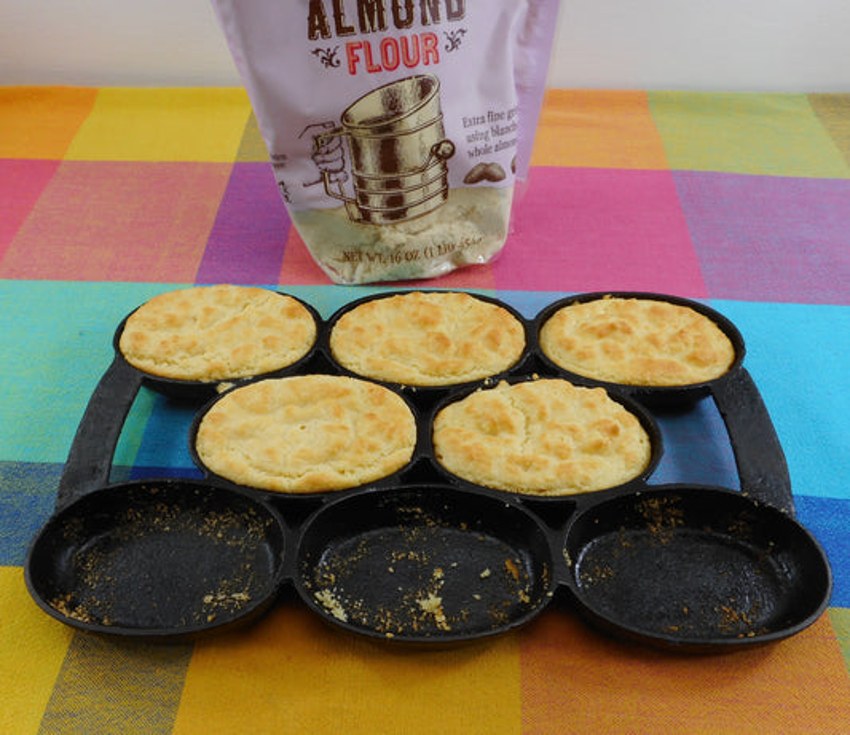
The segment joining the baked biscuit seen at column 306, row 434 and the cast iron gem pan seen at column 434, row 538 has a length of 72 mm.
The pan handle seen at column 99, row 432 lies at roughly 561 mm from the camera.
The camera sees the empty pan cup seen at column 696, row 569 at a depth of 518 mm.
